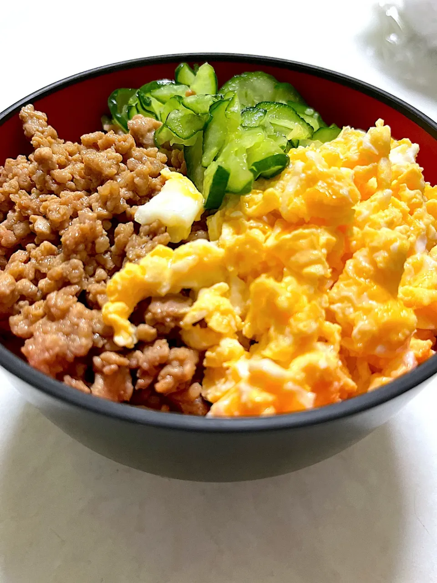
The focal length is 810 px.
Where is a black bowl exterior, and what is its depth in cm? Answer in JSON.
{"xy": [211, 446], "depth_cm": 22.3}
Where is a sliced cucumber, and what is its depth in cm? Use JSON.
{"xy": [260, 89], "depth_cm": 33.0}
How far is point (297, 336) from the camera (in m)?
0.24
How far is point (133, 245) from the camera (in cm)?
26.1
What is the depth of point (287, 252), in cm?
25.5
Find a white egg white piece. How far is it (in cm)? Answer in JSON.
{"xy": [173, 206], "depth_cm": 26.2}
